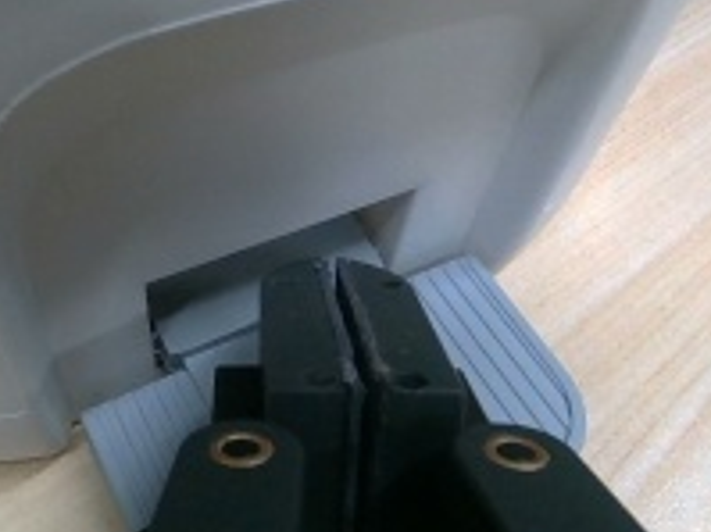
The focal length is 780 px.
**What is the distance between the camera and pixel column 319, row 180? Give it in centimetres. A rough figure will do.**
approximately 9 cm

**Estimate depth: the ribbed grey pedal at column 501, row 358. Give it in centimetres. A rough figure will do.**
approximately 10 cm

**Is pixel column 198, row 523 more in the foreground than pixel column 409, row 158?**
yes

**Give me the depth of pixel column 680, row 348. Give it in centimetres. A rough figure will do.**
approximately 14 cm

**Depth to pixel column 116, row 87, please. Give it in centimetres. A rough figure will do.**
approximately 6 cm

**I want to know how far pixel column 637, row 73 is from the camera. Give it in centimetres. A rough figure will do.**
approximately 11 cm

